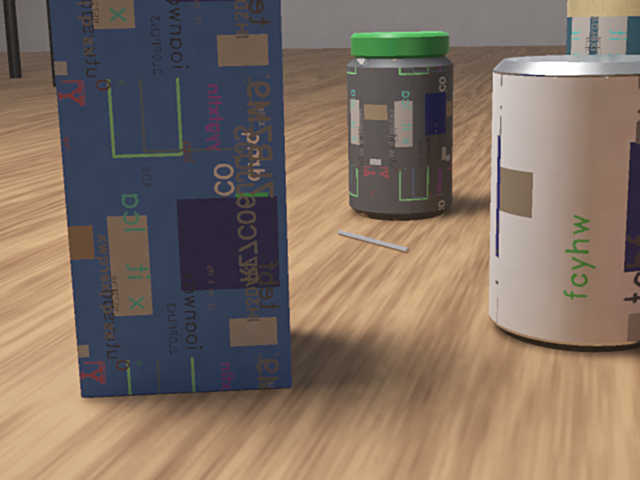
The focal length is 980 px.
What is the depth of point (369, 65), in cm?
60.6
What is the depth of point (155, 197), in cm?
32.9
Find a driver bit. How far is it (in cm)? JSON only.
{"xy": [374, 241], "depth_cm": 56.2}
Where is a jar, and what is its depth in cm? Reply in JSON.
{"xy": [400, 125], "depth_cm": 60.6}
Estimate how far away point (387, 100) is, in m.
0.604
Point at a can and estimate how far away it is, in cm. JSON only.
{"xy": [566, 201], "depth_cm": 36.4}
